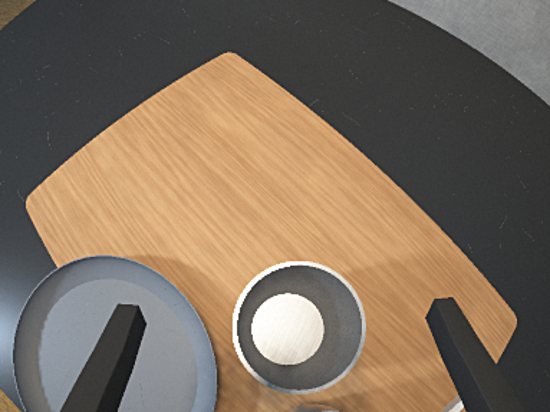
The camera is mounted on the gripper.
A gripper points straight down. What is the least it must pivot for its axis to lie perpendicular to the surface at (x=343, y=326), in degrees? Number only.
82
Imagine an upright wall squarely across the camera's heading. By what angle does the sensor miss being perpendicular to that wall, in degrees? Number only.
24
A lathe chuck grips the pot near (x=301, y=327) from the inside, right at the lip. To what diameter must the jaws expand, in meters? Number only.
0.098
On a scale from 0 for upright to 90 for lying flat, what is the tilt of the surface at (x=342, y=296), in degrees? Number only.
4
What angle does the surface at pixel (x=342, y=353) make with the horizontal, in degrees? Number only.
85
